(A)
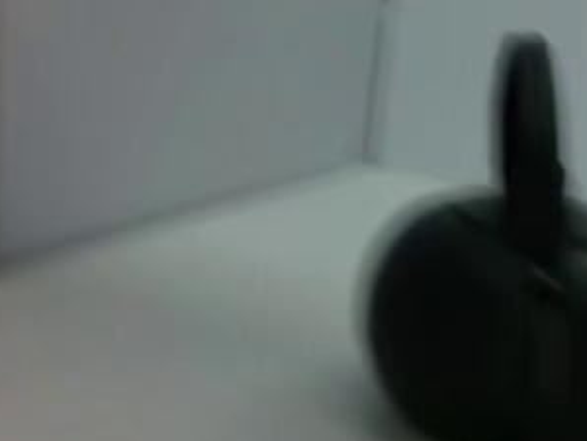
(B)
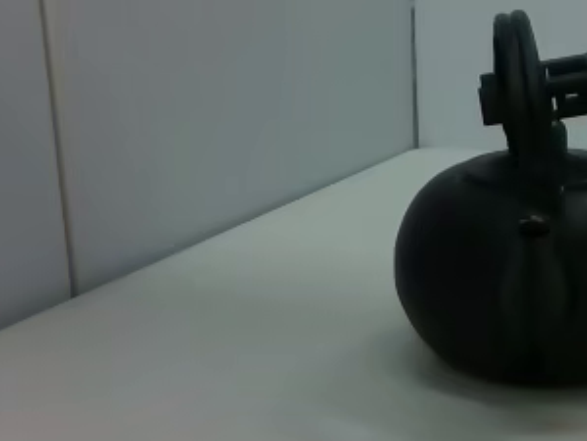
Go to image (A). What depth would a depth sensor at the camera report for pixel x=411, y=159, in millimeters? About 924 mm.
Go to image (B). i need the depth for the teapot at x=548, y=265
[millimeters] About 469 mm.
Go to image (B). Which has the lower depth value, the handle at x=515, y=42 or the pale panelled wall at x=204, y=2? The handle.
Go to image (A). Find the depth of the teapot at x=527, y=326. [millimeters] About 411 mm.
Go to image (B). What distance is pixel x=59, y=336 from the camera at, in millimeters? About 610 mm.
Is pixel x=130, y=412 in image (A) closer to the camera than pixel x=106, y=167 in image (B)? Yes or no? Yes.
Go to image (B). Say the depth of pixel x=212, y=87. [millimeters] About 750 mm.
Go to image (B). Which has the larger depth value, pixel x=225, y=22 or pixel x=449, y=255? Pixel x=225, y=22.
